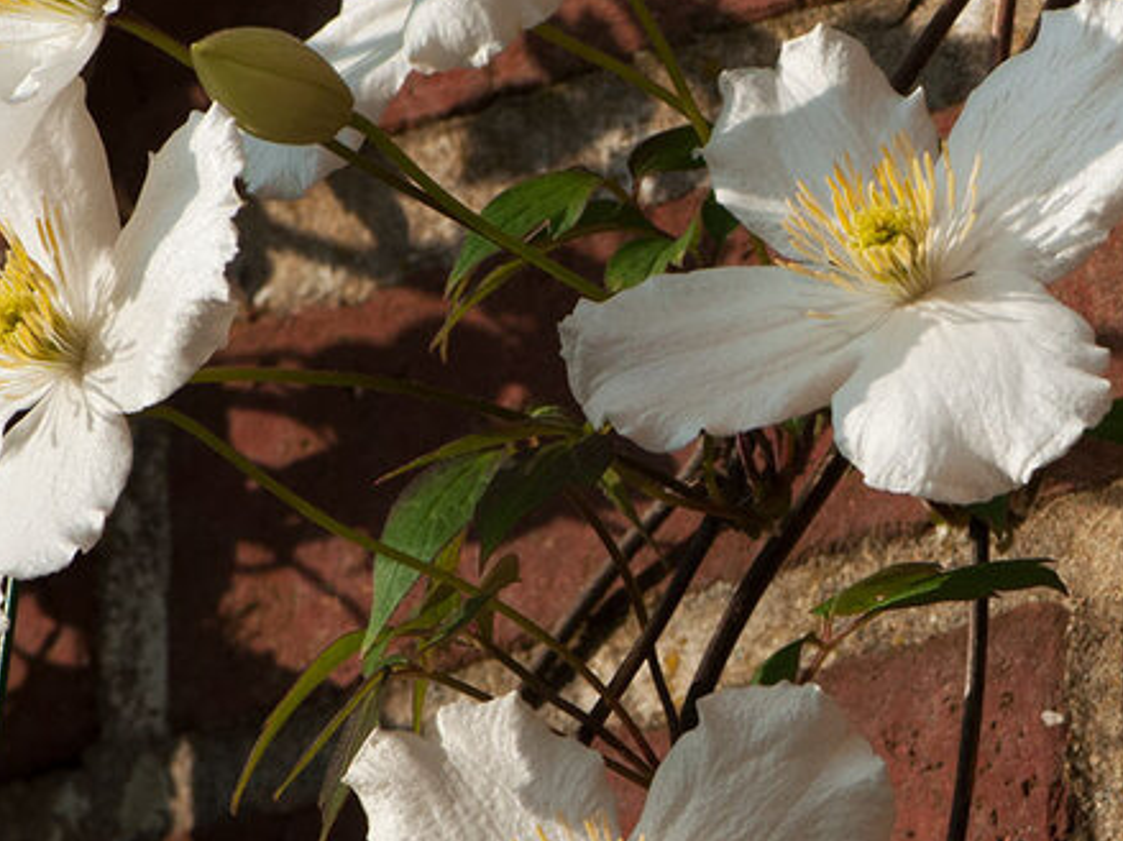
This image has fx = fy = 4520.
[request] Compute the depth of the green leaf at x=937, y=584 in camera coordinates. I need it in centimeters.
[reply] That's 74.7 centimeters.
